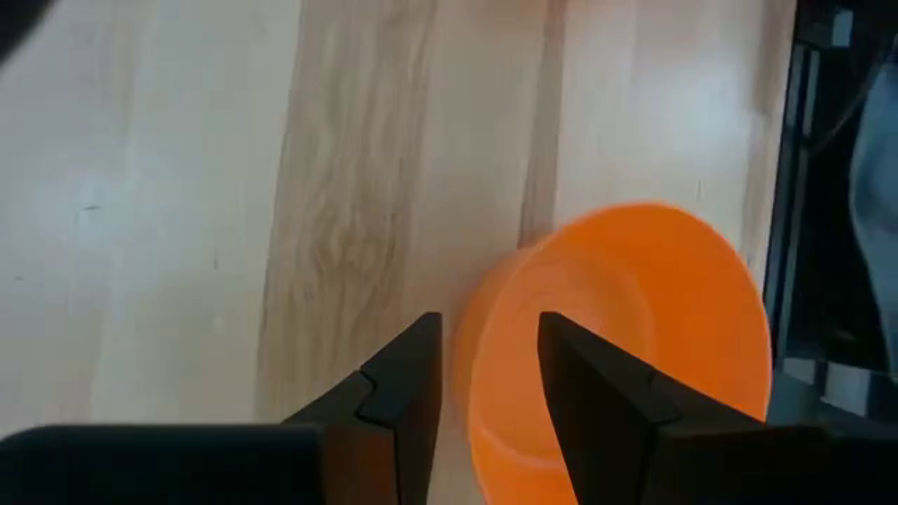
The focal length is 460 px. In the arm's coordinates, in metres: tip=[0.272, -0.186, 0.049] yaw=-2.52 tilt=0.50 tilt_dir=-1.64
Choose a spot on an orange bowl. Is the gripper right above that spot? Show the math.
Orange bowl: at (634, 271)
Where the gripper would land: (425, 314)
Error right in the picture ≈ 0.081 m
Error up in the picture ≈ 0.016 m
Picture right, in the arm's axes = (cos(yaw), sin(yaw)) = (cos(-2.52), sin(-2.52)) = (-0.813, -0.582)
Picture up, in the arm's axes = (-sin(yaw), cos(yaw)) = (0.582, -0.813)
Move = error right × picture right + error up × picture up = 0.081 × (-0.813, -0.582) + 0.016 × (0.582, -0.813) = (-0.057, -0.060) m
Target = tip + move = (0.272, -0.186) + (-0.057, -0.060) = (0.215, -0.246) m
Distance to move = √((-0.057)² + (-0.060)²) = 0.083 m
Lined up (within 0.02 m)? 0.083 ≥ 0.02, so no
